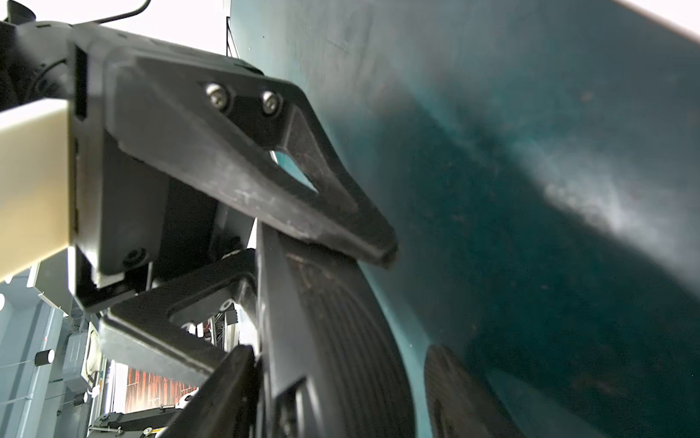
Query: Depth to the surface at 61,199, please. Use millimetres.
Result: 83 millimetres
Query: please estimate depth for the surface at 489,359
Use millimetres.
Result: 91 millimetres
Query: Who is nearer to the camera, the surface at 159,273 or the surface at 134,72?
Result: the surface at 134,72
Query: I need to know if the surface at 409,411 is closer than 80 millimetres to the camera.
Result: yes
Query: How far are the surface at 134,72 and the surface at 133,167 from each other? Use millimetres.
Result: 29 millimetres
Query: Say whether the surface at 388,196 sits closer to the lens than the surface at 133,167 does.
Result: no
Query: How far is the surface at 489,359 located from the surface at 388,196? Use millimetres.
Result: 63 millimetres
